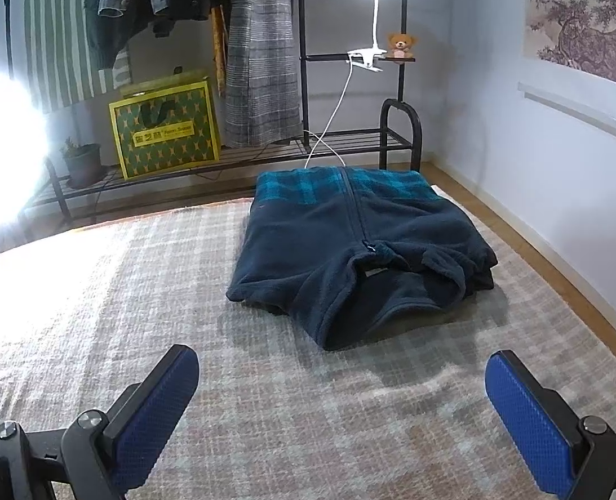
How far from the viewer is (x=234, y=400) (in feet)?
0.953

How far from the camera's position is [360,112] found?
4.690 ft

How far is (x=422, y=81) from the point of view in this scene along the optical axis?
4.549 ft

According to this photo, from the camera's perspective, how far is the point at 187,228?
21.96 inches

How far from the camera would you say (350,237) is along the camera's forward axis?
16.35 inches

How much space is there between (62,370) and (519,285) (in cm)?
57.0

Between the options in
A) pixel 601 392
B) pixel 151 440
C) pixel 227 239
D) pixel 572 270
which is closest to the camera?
pixel 151 440

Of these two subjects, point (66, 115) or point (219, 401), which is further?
point (66, 115)

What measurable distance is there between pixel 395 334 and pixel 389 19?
1305 mm

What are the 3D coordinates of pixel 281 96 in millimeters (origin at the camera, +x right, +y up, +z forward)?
(-81, 427, 906)

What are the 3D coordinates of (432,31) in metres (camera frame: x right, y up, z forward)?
(0.527, 0.968, 1.242)

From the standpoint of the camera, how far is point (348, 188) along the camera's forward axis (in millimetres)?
493

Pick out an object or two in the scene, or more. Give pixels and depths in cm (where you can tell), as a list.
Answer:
- yellow-green bag (165,134): 96.2 cm
- dark blue fleece jacket (359,250): 38.2 cm
- black clothes rack (302,24)
- beige plaid blanket (280,419): 27.3 cm

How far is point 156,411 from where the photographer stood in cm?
8.0

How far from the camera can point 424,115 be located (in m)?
1.476

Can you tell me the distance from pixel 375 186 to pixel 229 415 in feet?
1.216

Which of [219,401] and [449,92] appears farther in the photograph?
[449,92]

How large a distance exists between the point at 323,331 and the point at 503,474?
208 mm
